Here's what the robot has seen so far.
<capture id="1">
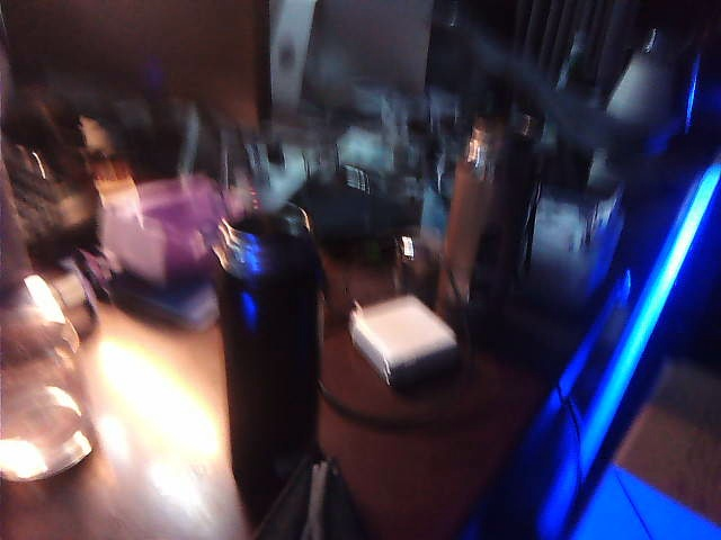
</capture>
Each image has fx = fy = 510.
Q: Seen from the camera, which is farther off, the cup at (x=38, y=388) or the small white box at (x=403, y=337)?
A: the small white box
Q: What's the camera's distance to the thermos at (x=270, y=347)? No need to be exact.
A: ~30 centimeters
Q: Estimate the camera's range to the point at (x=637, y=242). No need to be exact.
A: ~78 centimeters
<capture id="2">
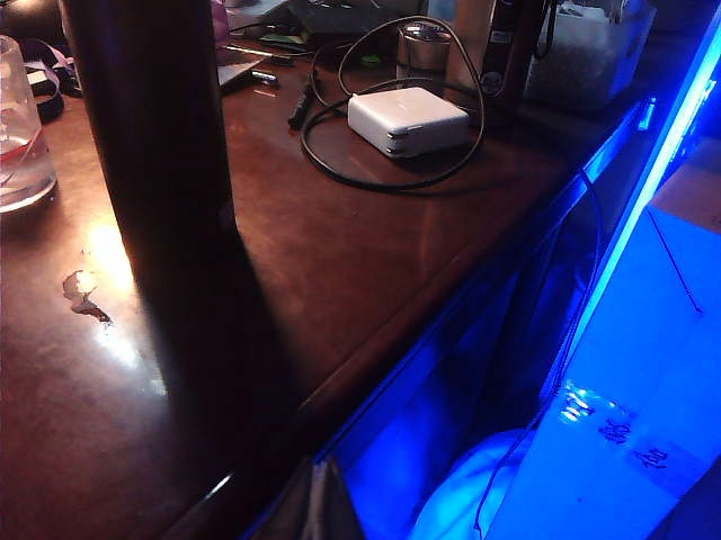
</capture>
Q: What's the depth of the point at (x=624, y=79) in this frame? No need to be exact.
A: ~55 centimeters
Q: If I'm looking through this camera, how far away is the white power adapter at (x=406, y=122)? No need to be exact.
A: ~41 centimeters
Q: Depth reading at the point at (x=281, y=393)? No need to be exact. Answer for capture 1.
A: ~32 centimeters
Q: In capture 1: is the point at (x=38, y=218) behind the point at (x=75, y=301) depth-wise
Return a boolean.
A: true
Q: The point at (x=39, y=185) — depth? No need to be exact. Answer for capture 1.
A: ~74 centimeters
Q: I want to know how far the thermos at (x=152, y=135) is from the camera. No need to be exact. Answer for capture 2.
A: ~24 centimeters
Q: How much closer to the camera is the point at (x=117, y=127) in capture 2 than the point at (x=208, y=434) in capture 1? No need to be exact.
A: 17 centimeters
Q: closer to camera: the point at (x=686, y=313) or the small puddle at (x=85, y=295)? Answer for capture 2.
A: the small puddle at (x=85, y=295)
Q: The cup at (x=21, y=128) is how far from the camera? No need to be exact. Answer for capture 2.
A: ~31 centimeters
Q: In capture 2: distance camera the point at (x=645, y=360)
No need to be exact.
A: ~35 centimeters
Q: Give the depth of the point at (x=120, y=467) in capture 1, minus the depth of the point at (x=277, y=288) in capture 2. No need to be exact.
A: 9 centimeters
